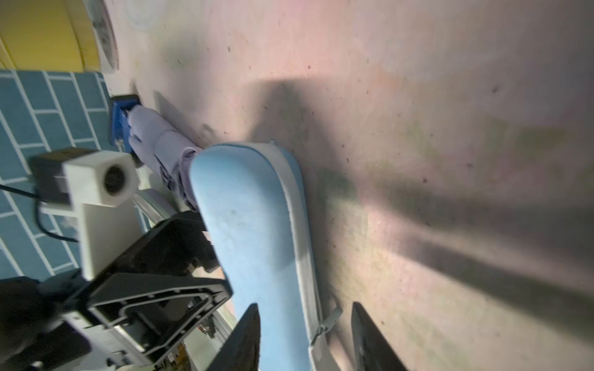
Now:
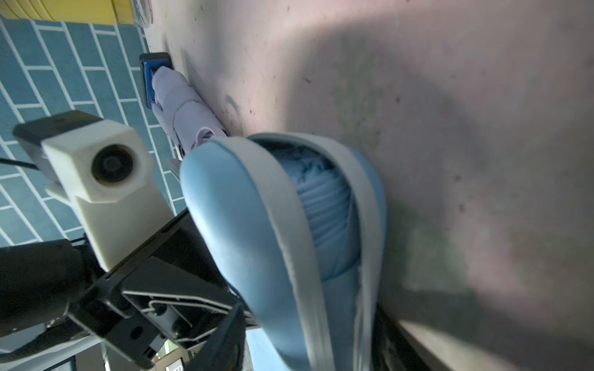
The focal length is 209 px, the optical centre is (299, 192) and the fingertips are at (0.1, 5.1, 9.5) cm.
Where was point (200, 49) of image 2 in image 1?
[176, 91]
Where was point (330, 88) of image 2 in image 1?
[279, 110]
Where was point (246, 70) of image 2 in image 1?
[221, 105]
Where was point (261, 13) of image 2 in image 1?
[232, 69]
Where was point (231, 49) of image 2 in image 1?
[207, 91]
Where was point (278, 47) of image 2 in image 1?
[244, 89]
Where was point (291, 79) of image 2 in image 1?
[255, 107]
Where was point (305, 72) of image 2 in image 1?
[264, 103]
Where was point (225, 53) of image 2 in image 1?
[201, 94]
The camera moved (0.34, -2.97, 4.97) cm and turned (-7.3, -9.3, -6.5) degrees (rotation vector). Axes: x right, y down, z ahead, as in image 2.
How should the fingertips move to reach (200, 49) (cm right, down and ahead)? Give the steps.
Match in image 1: (176, 91)
Lens distortion: small
With the camera's turn undone = (176, 91) rotated by (7.3, 9.3, 6.5) degrees = (224, 53)
Shift in x = 224 − 200 = 24 px
Pixels from centre = 224 − 299 = -75 px
Depth = (focal length × move right − pixels from centre × move ahead) / shift = (209 × 0.34 − (-75) × 4.97) / 24 = (71.06 − (-372.75)) / 24 = 443.81 / 24 = 18.5 cm
Right of the camera ≈ -8.8 cm
Down from the camera ≈ -11.8 cm
Offset = (right, down, depth) − fingertips = (-8.8, -11.8, 18.5) − (0.1, 5.1, 9.5) = (-8.9, -16.9, 9.0) cm
Is that point where the fingertips would close? no
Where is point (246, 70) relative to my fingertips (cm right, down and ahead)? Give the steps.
Match in image 1: (221, 105)
Lens distortion: small
With the camera's turn undone = (221, 105) rotated by (7.3, 9.3, 6.5) degrees = (266, 70)
Shift in x = 266 − 246 = 20 px
Pixels from centre = 266 − 299 = -33 px
Depth = (focal length × move right − pixels from centre × move ahead) / shift = (209 × 0.34 − (-33) × 4.97) / 20 = (71.06 − (-164.01)) / 20 = 235.07 / 20 = 11.8 cm
Right of the camera ≈ -3.0 cm
Down from the camera ≈ -6.4 cm
Offset = (right, down, depth) − fingertips = (-3.0, -6.4, 11.8) − (0.1, 5.1, 9.5) = (-3.1, -11.5, 2.3) cm
Is that point where the fingertips would close? no
